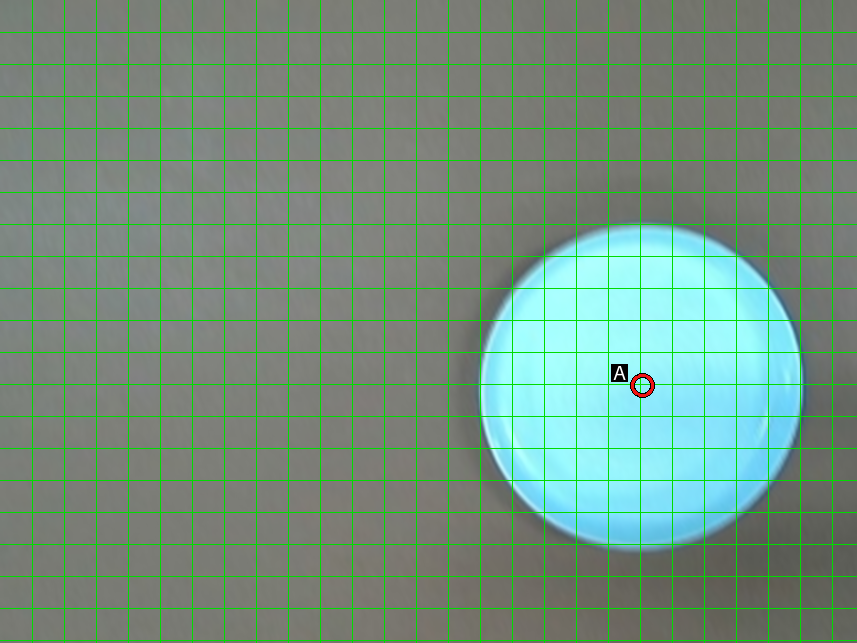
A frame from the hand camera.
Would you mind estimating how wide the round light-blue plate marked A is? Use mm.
187 mm
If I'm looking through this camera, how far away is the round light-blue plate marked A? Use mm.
569 mm
